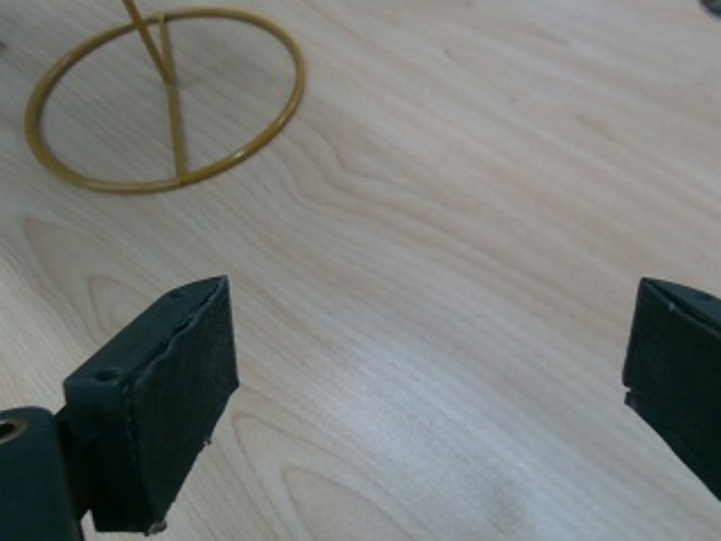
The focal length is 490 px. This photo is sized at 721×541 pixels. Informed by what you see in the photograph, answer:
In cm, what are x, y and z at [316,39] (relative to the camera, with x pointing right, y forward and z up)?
(-2.7, 30.6, 14.4)

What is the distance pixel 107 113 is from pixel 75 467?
0.891 ft

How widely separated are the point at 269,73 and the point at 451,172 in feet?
0.431

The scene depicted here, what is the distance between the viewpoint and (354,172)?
246mm

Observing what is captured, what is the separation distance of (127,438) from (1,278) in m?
0.213

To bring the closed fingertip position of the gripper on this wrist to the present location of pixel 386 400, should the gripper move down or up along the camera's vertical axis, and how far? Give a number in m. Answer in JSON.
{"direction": "down", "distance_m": 0.042}

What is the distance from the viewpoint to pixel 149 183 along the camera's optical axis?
249 mm

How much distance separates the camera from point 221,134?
0.268 metres

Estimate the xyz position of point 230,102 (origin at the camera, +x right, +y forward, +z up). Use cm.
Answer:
(-7.3, 28.1, 9.5)

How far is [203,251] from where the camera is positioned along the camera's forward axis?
0.750 feet

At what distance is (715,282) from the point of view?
0.197m

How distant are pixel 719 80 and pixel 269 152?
0.251m

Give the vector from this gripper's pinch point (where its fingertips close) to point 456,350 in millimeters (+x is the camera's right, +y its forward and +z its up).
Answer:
(23, 81, -25)

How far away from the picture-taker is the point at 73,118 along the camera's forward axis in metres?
0.287

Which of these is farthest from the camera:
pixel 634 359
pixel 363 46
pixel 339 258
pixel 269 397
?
pixel 363 46

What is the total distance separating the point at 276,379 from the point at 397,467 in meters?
0.057

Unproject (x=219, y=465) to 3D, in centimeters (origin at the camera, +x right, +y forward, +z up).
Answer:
(-5.0, 17.8, -7.0)

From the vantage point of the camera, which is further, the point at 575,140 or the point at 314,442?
the point at 575,140

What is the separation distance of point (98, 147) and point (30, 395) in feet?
0.449

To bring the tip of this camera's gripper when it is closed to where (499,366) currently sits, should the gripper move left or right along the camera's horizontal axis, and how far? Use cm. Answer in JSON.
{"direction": "right", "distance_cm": 3.9}

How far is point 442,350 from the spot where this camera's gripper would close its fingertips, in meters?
0.087

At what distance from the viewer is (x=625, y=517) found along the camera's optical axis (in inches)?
6.16

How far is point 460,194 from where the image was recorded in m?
0.232

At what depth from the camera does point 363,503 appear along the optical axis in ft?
0.548

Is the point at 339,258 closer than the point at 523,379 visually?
No

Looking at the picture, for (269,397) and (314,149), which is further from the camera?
(314,149)

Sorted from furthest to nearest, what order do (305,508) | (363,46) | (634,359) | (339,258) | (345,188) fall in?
1. (363,46)
2. (345,188)
3. (339,258)
4. (305,508)
5. (634,359)
